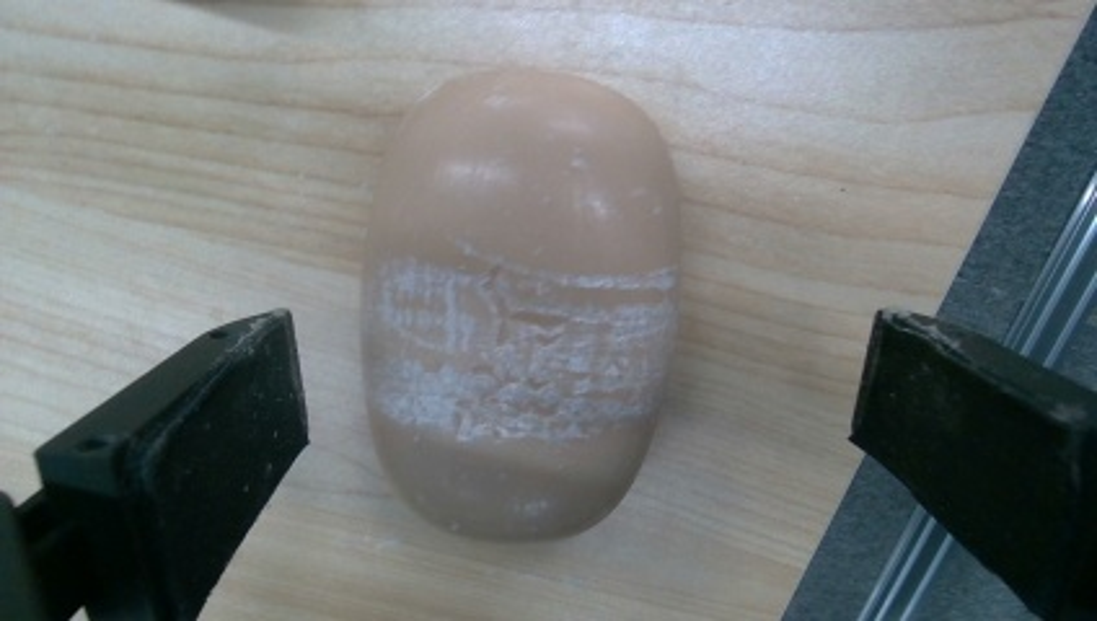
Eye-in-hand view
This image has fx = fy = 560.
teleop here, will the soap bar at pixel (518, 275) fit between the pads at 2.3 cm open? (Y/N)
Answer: N.
